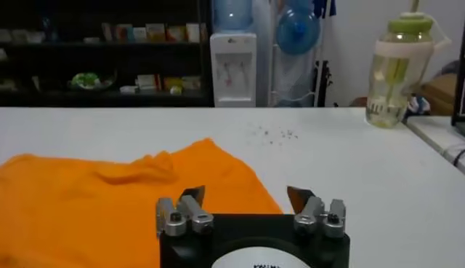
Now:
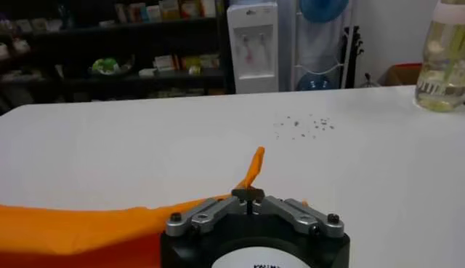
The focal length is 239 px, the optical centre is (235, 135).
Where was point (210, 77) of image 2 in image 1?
[190, 97]
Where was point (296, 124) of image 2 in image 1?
[265, 133]
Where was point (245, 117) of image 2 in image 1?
[221, 127]
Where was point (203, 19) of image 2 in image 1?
[187, 43]
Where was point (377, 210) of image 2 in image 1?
[328, 200]
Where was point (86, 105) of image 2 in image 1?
[68, 111]
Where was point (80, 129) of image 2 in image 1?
[61, 132]
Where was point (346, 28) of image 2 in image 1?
[317, 62]
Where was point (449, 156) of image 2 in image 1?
[388, 161]
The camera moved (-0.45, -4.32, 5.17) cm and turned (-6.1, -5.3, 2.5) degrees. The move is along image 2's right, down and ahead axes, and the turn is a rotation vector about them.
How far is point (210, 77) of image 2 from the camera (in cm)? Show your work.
Same point in image 1: (190, 97)
Lens distortion: small
With the camera's turn undone = (190, 97) rotated by (6.1, 5.3, -2.5) degrees = (210, 73)
Parallax in y = 73 - 77 = -4 px, too small to triangulate
Depth by eye: about 173.5 cm
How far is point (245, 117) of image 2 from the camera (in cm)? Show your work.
Same point in image 1: (221, 127)
Lens distortion: small
With the camera's turn undone = (221, 127) rotated by (6.1, 5.3, -2.5) degrees = (242, 101)
Parallax in y = 101 - 117 = -16 px
Pixels from centre = 101 - 135 = -34 px
Depth = (focal length * move down - pixels from centre * move ahead) / parallax = (239 * (-4.32) - (-34) * 5.17) / (-16) = (-1032.48 - (-175.78)) / (-16) = -856.7 / (-16) = 53.5 cm
